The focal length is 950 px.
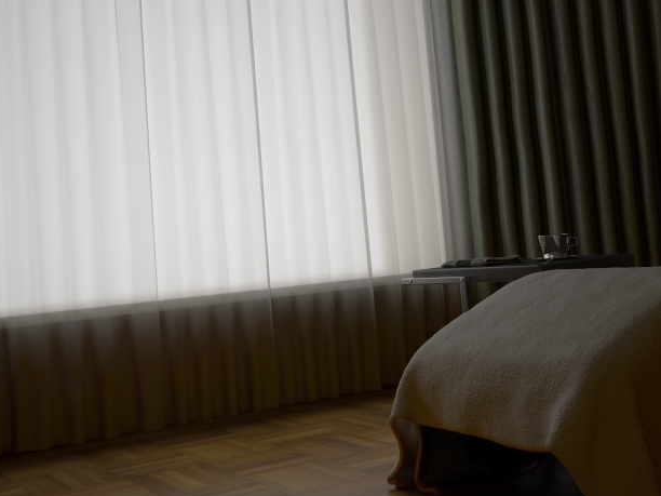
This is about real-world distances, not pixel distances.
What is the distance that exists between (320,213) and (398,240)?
1.35 feet

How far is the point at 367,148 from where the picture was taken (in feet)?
12.8

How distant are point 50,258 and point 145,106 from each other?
0.63 meters

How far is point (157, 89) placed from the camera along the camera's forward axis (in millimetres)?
3388

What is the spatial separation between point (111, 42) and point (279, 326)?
1.22 m

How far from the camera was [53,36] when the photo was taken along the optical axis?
10.4ft

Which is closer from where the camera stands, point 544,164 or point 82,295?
point 82,295

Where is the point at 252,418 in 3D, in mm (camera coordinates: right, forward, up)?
(-296, 3616, -638)

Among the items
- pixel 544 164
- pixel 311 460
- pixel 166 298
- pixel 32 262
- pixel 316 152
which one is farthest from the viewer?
pixel 544 164

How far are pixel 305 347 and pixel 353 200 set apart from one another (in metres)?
0.62

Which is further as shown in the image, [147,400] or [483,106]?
[483,106]

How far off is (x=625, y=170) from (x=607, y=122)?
0.74ft

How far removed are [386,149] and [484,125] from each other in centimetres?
48

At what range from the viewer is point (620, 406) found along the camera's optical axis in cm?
189

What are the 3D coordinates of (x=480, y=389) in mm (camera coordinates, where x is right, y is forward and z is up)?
(327, 2133, -309)

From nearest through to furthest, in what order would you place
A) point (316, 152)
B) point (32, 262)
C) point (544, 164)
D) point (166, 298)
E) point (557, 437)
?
point (557, 437) < point (32, 262) < point (166, 298) < point (316, 152) < point (544, 164)

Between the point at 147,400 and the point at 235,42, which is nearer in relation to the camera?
the point at 147,400

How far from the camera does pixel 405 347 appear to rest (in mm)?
3894

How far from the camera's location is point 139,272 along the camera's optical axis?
330cm

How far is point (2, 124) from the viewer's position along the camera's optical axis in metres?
3.10

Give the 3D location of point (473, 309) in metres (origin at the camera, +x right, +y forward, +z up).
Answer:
(0.36, 2.45, -0.15)

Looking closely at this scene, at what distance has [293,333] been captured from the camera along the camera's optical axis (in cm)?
368

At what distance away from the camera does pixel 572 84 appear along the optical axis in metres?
3.92
